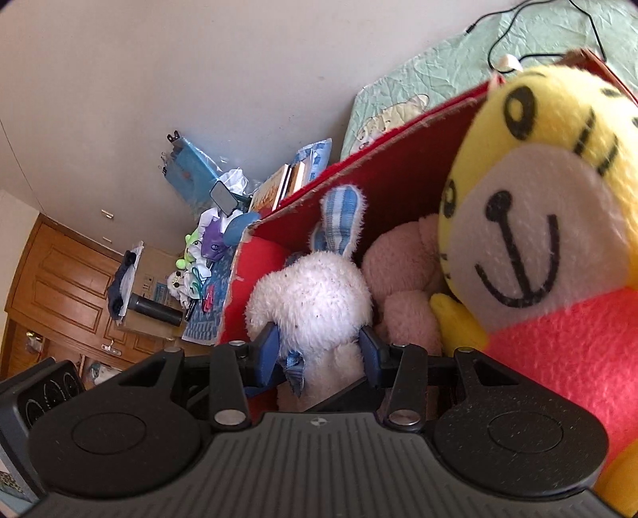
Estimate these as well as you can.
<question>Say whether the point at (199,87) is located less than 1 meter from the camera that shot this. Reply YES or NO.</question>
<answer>YES</answer>
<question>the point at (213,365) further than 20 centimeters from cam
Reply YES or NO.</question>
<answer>NO</answer>
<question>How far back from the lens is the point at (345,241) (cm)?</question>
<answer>Approximately 17.9 centimeters</answer>
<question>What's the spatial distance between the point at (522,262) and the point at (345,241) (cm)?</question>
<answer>Approximately 11.3 centimeters</answer>
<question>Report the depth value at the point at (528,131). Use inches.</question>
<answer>Approximately 2.6 inches</answer>
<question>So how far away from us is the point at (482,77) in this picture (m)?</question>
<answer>Approximately 0.284 meters</answer>
